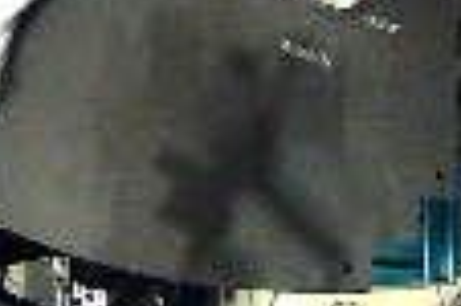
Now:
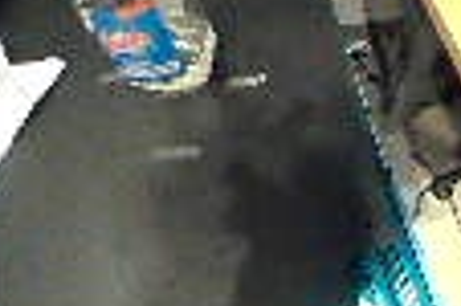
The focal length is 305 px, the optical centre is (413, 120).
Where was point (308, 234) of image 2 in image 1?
[395, 164]
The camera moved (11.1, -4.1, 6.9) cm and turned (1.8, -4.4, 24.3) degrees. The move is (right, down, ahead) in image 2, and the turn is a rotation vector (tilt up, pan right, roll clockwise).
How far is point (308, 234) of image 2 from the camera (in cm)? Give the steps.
Same point in image 1: (395, 164)
Lens distortion: too large to triangulate
Estimated depth: about 23.1 cm
